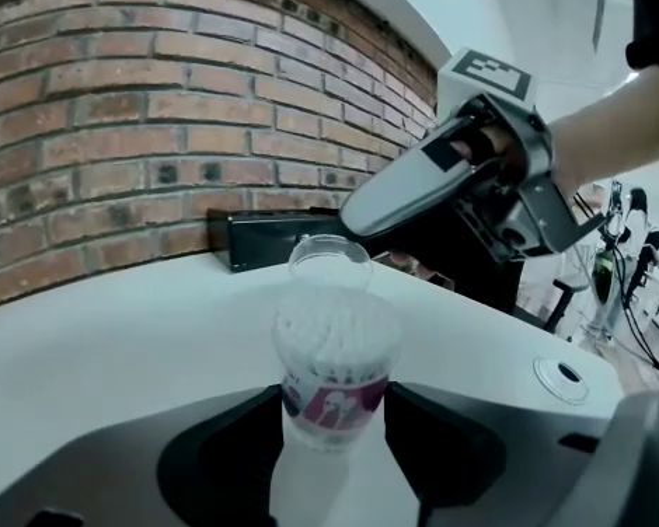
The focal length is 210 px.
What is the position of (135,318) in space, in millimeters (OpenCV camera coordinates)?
(-203, 53, 170)

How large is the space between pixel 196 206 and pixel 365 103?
524 millimetres

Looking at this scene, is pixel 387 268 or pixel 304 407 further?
pixel 387 268

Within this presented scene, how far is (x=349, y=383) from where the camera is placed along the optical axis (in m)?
0.067

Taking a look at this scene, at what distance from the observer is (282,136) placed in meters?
0.415

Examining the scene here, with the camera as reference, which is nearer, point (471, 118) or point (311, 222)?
point (471, 118)

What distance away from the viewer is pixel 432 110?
771mm

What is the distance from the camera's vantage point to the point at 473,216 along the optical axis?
0.145 m

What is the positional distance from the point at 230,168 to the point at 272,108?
155mm

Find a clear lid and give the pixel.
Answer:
[330, 262]

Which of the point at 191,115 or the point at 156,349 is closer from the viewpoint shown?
the point at 156,349

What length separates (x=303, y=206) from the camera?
1.642ft

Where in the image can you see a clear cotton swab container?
(335, 362)

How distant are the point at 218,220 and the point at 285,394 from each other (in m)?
0.293

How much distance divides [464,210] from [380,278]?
0.178 m

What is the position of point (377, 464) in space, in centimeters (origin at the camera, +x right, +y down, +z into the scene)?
(2.6, 10.5, 8.2)

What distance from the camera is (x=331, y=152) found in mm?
510

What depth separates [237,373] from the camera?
133 millimetres

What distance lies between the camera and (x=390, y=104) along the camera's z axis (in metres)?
0.597
